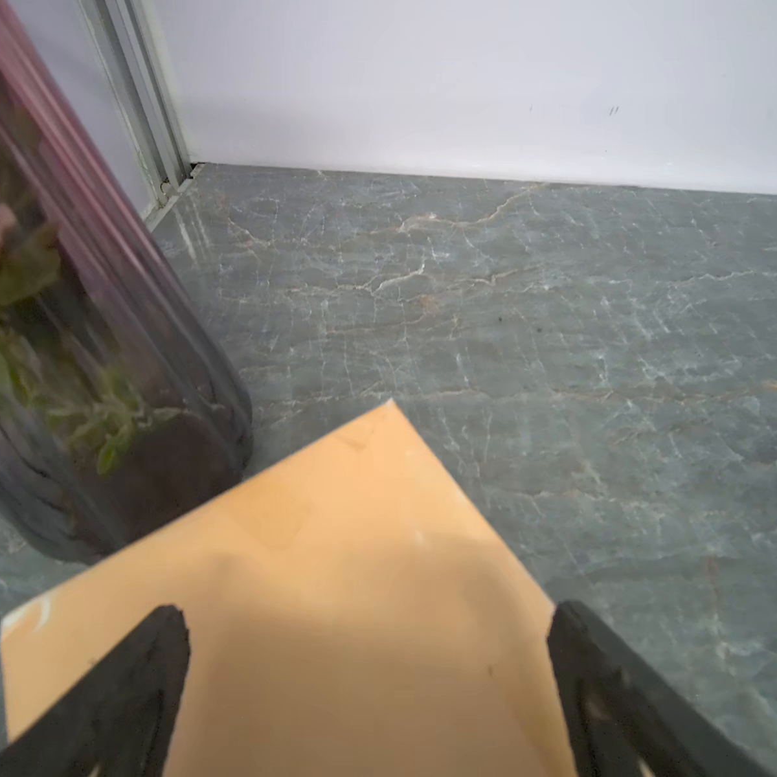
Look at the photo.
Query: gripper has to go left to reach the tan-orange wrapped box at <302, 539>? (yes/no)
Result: yes
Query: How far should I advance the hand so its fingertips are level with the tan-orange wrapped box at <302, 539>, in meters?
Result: 0.031 m
